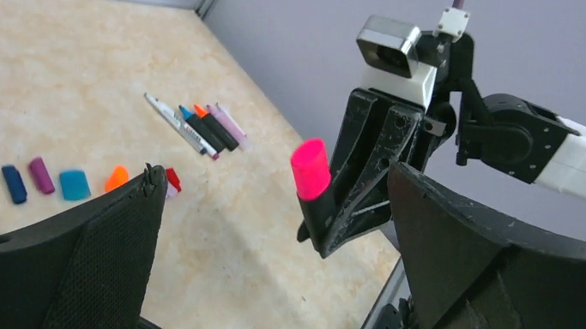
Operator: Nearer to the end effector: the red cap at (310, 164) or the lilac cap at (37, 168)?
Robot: the red cap
